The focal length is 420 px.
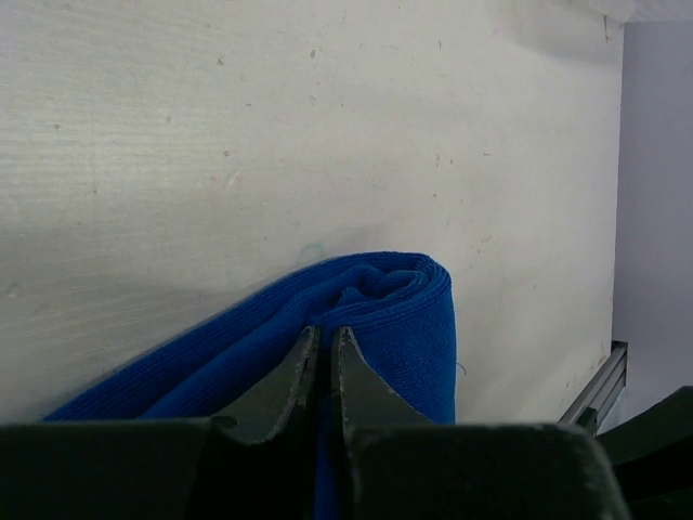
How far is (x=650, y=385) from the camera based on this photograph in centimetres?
64.8

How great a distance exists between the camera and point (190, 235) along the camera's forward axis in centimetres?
14.0

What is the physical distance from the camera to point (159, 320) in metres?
0.135

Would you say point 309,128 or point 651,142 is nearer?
point 309,128

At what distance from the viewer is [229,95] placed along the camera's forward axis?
0.147m

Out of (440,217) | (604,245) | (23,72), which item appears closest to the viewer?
(23,72)

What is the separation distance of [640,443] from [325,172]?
165 millimetres

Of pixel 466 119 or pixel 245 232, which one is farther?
pixel 466 119

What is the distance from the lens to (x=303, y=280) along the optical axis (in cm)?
17.0

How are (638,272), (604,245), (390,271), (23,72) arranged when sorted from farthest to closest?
(638,272), (604,245), (390,271), (23,72)

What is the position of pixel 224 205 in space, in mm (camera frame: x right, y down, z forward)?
(-45, -20, 148)

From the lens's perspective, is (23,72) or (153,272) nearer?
(23,72)

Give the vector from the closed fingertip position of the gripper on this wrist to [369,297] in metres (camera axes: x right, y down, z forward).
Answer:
(0.015, -0.011, 0.022)

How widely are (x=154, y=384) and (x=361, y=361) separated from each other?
0.068m

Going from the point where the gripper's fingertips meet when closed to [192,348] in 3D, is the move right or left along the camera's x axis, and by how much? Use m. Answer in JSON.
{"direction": "left", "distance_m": 0.045}

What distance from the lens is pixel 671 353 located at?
61.8 centimetres

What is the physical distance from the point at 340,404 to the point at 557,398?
0.431 meters

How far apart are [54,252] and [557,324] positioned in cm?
42.6

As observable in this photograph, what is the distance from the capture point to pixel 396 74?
213mm

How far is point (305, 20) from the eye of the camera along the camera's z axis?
0.554ft

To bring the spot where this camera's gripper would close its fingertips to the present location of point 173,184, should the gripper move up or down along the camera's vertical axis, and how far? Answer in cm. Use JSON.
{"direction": "up", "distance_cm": 5.0}

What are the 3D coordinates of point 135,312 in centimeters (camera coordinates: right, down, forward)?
(-6.7, 1.5, 12.9)

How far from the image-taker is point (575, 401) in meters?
0.501

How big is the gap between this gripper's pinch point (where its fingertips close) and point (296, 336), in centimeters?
1.5

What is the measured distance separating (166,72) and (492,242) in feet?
0.782

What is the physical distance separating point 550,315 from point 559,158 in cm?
15.0

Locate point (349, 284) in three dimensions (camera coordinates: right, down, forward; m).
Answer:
(-0.002, 0.009, 0.174)
